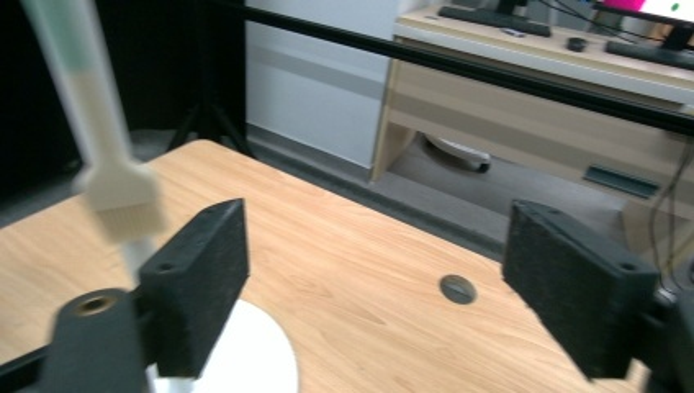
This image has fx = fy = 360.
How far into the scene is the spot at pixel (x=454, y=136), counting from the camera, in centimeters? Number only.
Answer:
145.9
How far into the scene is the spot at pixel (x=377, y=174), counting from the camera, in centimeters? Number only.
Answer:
175.3
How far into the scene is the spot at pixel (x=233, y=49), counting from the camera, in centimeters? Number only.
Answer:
145.5
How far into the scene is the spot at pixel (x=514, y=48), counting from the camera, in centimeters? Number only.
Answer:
120.4
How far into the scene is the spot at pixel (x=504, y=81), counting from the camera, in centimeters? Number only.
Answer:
97.6
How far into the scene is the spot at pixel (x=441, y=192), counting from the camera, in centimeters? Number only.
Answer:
174.3
